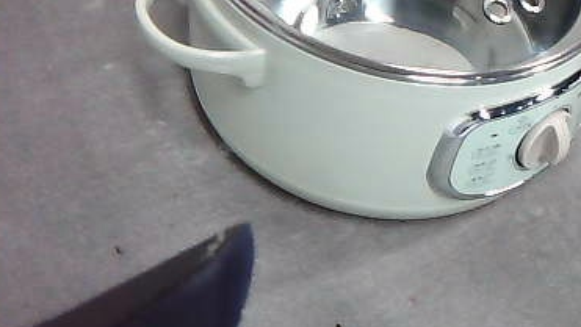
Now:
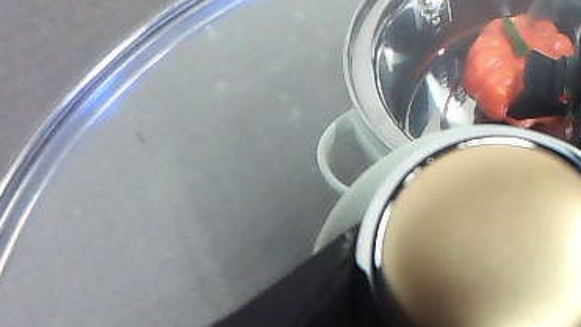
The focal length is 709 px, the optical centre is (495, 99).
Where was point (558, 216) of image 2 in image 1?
moved
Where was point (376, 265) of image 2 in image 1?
moved
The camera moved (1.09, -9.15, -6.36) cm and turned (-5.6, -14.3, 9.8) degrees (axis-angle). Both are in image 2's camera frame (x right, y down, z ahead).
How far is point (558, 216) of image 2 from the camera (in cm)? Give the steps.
Match in image 1: it moved, so can't triangulate
Estimated depth ≈ 11.3 cm
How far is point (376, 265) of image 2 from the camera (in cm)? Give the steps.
Match in image 1: it moved, so can't triangulate
Estimated depth ≈ 11.0 cm
